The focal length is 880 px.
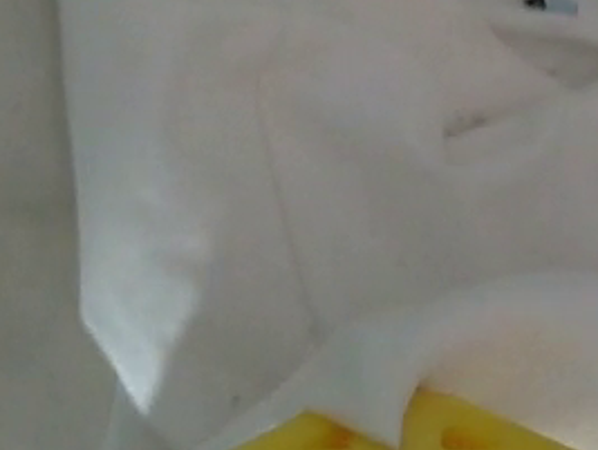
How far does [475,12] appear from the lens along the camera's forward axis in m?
0.27

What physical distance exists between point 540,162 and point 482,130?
25 mm

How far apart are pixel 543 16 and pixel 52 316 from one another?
0.578ft

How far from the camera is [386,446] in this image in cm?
8.0

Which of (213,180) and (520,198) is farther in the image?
(520,198)

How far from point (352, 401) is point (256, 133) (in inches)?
6.48

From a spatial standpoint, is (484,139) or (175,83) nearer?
(175,83)

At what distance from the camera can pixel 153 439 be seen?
0.24 m

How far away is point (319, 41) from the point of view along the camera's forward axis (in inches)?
9.78

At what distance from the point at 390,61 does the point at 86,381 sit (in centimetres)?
12.1

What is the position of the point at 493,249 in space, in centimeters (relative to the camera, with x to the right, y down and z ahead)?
(6.2, 0.8, 27.7)

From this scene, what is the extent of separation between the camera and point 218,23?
236 mm

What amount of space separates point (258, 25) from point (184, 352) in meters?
0.09

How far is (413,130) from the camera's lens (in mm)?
261

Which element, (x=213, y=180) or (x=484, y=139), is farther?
(x=484, y=139)

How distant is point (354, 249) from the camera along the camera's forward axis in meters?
0.26

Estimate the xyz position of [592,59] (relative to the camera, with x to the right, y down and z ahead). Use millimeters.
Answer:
(101, -56, 290)

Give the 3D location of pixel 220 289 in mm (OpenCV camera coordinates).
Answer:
(-20, 17, 239)

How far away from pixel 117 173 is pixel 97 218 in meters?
0.01

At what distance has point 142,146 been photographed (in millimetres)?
231

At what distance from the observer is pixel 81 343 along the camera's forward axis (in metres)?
0.23
